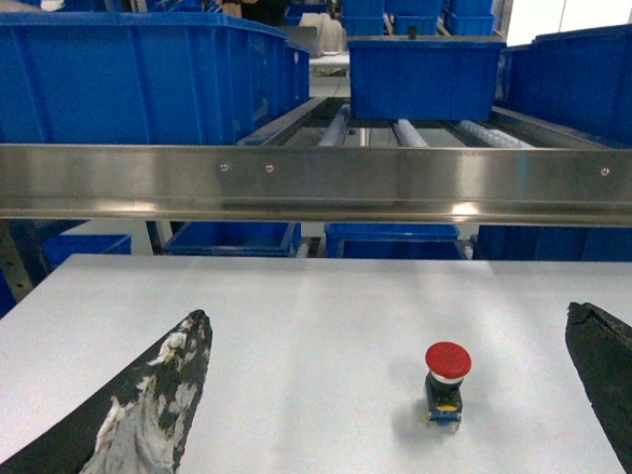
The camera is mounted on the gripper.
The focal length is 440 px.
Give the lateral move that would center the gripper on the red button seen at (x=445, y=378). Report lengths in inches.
Right: 2.6 inches.
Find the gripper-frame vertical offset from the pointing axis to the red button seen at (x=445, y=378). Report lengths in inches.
Down: 8.7 inches.
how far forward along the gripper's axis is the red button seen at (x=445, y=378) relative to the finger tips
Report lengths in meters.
0.166 meters.
